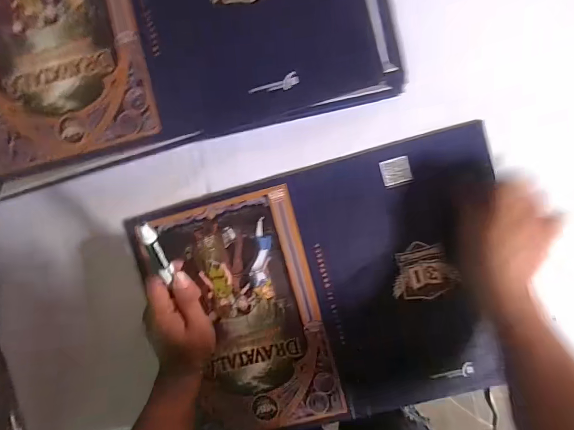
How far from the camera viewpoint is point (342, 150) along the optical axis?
489mm

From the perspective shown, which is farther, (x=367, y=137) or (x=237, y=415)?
(x=367, y=137)

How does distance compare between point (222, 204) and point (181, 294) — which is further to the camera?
point (222, 204)

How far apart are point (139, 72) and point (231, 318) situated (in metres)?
0.296

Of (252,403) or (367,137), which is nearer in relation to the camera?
(252,403)

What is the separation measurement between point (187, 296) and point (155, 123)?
18.8cm

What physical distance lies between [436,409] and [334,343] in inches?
36.57

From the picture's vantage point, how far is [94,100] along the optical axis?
39.0cm

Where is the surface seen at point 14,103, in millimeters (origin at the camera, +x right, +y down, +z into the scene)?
(-298, -122, 393)

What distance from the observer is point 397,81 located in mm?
395

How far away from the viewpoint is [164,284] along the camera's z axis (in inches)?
14.76

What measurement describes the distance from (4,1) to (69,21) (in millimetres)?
74

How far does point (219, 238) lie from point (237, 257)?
32 millimetres

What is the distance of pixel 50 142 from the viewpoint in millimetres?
391

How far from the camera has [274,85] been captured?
0.377 metres

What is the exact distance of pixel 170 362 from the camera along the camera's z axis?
0.387 meters

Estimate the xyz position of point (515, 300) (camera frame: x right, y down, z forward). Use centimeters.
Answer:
(22.4, 8.5, 36.4)

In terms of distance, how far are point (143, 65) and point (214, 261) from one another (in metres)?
0.231

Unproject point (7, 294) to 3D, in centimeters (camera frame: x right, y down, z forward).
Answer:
(-34.4, 9.8, 43.9)

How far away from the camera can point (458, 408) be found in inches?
44.13

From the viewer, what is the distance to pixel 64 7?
1.286ft
